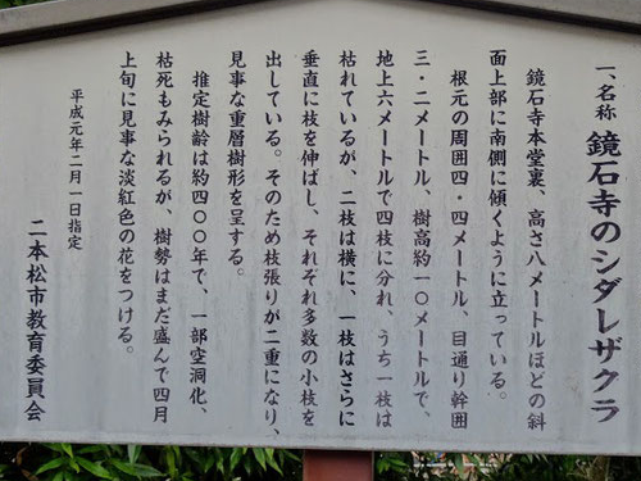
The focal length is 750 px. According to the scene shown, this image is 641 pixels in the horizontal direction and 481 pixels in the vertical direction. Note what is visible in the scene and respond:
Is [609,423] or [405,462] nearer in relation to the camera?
[609,423]

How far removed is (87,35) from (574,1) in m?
1.48

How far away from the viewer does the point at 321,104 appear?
88.0 inches

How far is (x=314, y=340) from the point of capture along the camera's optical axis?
2.22m

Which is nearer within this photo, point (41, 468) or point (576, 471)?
point (41, 468)

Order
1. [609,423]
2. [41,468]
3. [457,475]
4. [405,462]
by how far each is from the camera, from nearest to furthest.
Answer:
[609,423] < [41,468] < [405,462] < [457,475]

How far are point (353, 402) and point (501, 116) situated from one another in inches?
37.0

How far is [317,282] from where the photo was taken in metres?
2.22

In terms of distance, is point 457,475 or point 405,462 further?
point 457,475

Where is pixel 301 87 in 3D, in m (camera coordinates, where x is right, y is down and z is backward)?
(-0.05, -0.46, -2.25)

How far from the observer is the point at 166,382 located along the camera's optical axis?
7.54 ft

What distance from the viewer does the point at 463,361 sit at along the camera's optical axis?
2.16 meters

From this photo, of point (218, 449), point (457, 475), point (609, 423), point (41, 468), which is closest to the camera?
point (609, 423)

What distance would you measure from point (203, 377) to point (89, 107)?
908 millimetres

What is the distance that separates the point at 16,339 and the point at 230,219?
2.54ft

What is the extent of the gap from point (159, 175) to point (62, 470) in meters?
1.28

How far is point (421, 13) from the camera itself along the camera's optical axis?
7.20 ft

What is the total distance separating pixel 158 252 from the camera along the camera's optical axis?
230cm

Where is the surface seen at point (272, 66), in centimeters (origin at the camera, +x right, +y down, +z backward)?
(-14, -53, -227)

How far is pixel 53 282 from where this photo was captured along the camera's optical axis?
93.2 inches

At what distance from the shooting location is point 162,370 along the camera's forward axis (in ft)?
7.55

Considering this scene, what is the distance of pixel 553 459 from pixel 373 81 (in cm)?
435

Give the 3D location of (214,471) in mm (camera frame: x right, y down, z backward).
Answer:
(-495, 1088, -3618)
